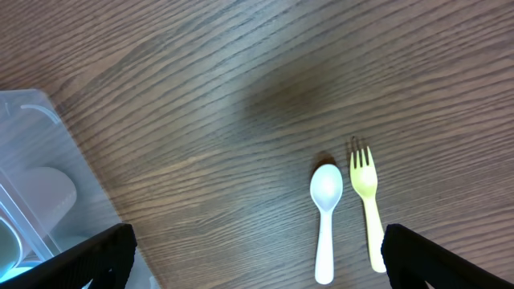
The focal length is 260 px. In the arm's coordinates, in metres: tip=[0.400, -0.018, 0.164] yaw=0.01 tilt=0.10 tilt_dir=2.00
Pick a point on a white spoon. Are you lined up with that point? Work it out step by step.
White spoon: pixel (327, 177)
Where the gripper would land: (262, 121)
Offset right in the image ≈ 0.064 m
Offset up in the image ≈ -0.053 m
Image right, in the arm's axes = (cos(yaw), sin(yaw)) = (cos(0.01), sin(0.01)) = (1.000, 0.010)
Image up, in the arm's axes = (-sin(yaw), cos(yaw)) = (-0.010, 1.000)
Move = offset right × image right + offset up × image up = 0.064 × (1.000, 0.010) + (-0.053) × (-0.010, 1.000) = (0.065, -0.052) m
Goal = tip + move = (0.400, -0.018) + (0.065, -0.052) = (0.465, -0.070) m
Distance to move = √(0.065² + (-0.052)²) = 0.083 m
Lined up (within 0.02 m)? 0.083 ≥ 0.02, so no
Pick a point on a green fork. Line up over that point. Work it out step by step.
Green fork: pixel (363, 172)
Where the gripper would land: (262, 121)
Offset right in the image ≈ 0.101 m
Offset up in the image ≈ -0.047 m
Image right, in the arm's axes = (cos(yaw), sin(yaw)) = (cos(0.01), sin(0.01)) = (1.000, 0.010)
Image up, in the arm's axes = (-sin(yaw), cos(yaw)) = (-0.010, 1.000)
Move = offset right × image right + offset up × image up = 0.101 × (1.000, 0.010) + (-0.047) × (-0.010, 1.000) = (0.101, -0.046) m
Goal = tip + move = (0.400, -0.018) + (0.101, -0.046) = (0.501, -0.064) m
Distance to move = √(0.101² + (-0.046)²) = 0.111 m
Lined up already (within 0.02 m)? 0.111 ≥ 0.02, so no
